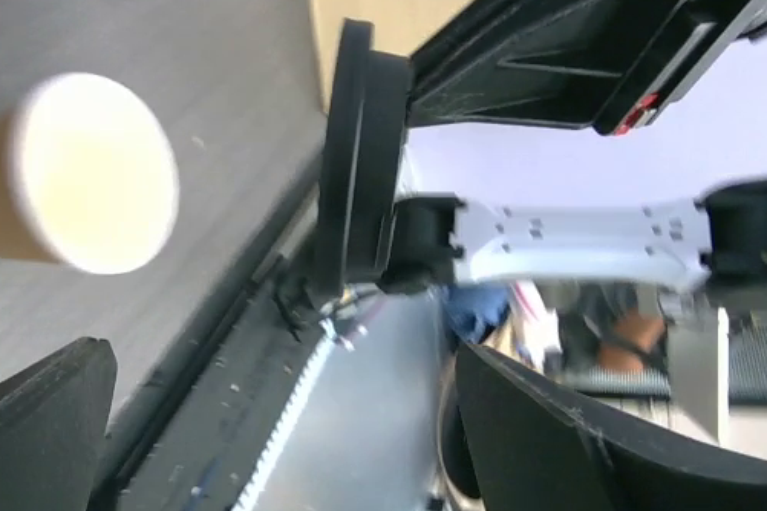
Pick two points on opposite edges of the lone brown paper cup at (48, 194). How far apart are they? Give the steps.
Physical size ≈ 7.9 cm
Edge pixels: (38, 260), (69, 74)
Size in the image = √((69 - 38)² + (260 - 74)²) = 189 px
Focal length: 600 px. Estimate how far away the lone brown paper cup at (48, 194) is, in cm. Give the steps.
Depth = focal length · physical size / size in the image = 600 · 7.9 / 189 = 25.1 cm
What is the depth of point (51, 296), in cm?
34.5
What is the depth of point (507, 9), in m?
0.196
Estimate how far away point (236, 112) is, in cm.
51.4
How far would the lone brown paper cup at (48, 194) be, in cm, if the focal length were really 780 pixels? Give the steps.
Depth = focal length · physical size / size in the image = 780 · 7.9 / 189 = 32.6 cm
